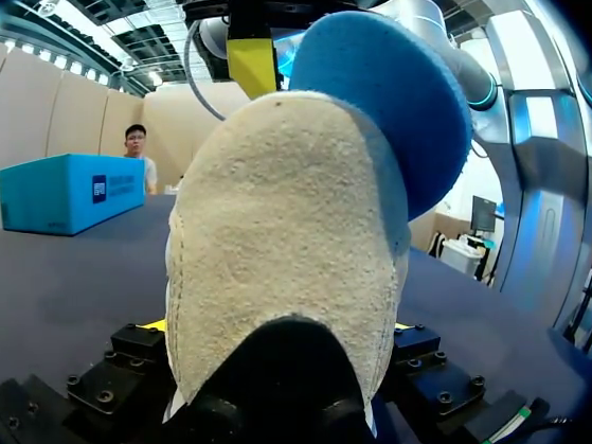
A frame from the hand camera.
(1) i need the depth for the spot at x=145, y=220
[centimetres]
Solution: 38.7 centimetres
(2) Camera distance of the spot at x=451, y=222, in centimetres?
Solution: 237.0 centimetres
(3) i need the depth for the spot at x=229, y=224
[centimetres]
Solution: 4.8 centimetres
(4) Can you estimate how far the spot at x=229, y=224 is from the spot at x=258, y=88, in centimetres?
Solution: 6.5 centimetres
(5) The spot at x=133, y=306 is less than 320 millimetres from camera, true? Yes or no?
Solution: yes
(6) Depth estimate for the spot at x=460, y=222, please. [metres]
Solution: 2.230 metres
